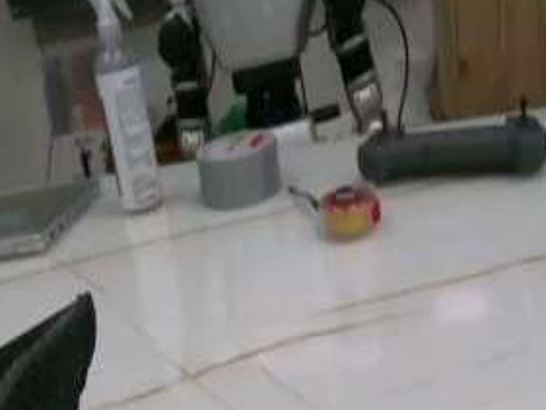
<question>Can you measure the spot at pixel [224, 249] to the spot at pixel [531, 65]? I need it in mm.</question>
<answer>1776 millimetres</answer>
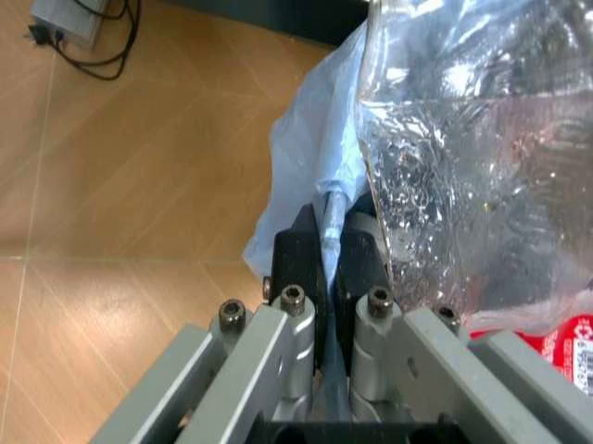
<question>Can you measure the spot at pixel [278, 33] to the spot at pixel [72, 215]? I need it in mm.</question>
<answer>731 millimetres</answer>
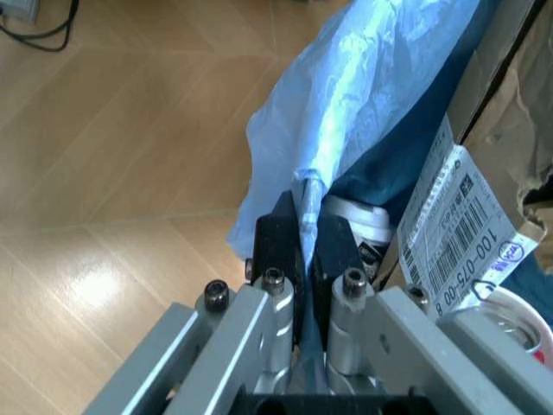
<question>Can you measure the spot at pixel [132, 84] to the spot at pixel [139, 243]? I need it in mm.</question>
<answer>355 millimetres</answer>
